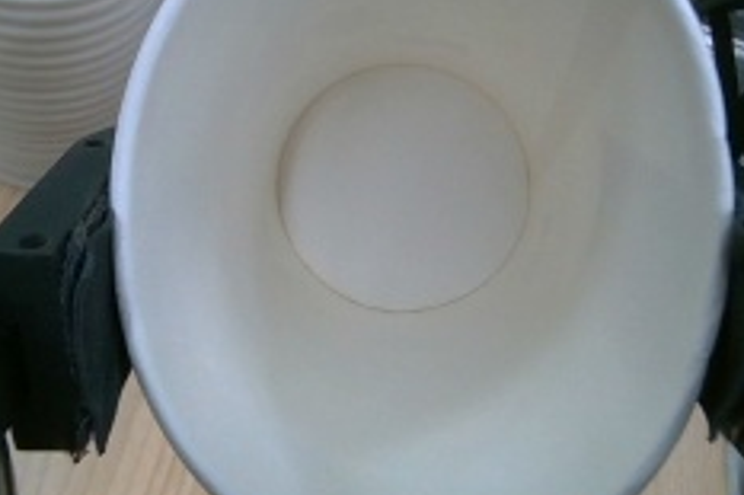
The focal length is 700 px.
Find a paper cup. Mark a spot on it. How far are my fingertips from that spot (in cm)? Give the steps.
Where the fingertips would meet: at (374, 172), depth ≈ 11.2 cm
Paper cup: at (416, 209), depth ≈ 14.0 cm
Forward = object depth - fingertip depth = 14.0 - 11.2 = 2.8 cm
Right of the fingertips ≈ 1.1 cm
Down from the fingertips ≈ 0.8 cm
Straight-line distance = sqrt(forward^2 + right^2 + down^2) = sqrt(2.8^2 + 1.1^2 + 0.8^2) = 3.1 cm
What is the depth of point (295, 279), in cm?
13.4
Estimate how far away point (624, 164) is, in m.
0.094
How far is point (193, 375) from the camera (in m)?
0.085
